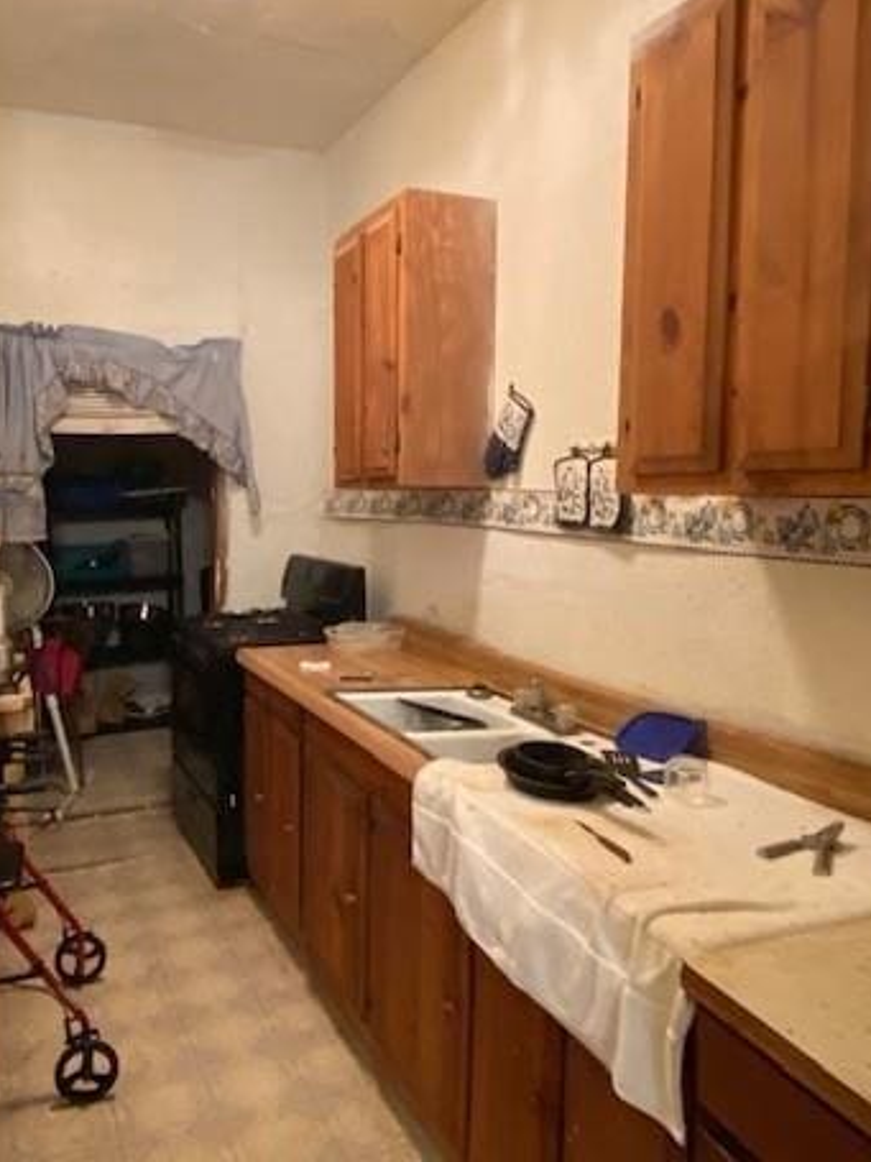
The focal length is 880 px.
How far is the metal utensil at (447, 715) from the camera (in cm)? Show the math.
Edges: (399, 698), (484, 728)
True size ≈ 25.4 cm
Size in pixels = √((484 − 399)² + (728 − 698)²) = 90 px
Distance = focal length × true size / size in pixels = 880 × 25.4 / 90 = 248.4 cm
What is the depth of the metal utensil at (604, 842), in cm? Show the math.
Edges: (577, 822), (632, 861)
True size ≈ 11.0 cm
Size in pixels = √((632 − 577)² + (861 − 822)²) = 67 px
Distance = focal length × true size / size in pixels = 880 × 11.0 / 67 = 144.5 cm
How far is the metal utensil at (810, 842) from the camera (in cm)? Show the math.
Edges: (757, 855), (845, 825)
True size ≈ 14.8 cm
Size in pixels = √((845 − 757)² + (855 − 825)²) = 93 px
Distance = focal length × true size / size in pixels = 880 × 14.8 / 93 = 140.0 cm
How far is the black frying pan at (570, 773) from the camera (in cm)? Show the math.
Edges: (498, 765), (637, 785)
True size ≈ 26.9 cm
Size in pixels = √((637 − 498)² + (785 − 765)²) = 140 px
Distance = focal length × true size / size in pixels = 880 × 26.9 / 140 = 169.1 cm
